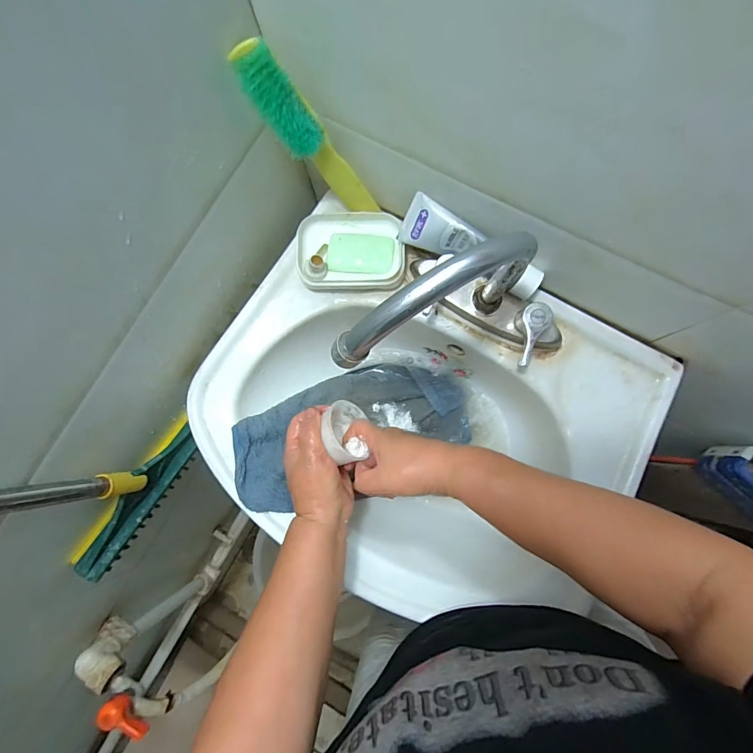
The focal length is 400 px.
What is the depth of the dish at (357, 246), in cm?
46.0
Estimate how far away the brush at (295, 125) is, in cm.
37.2
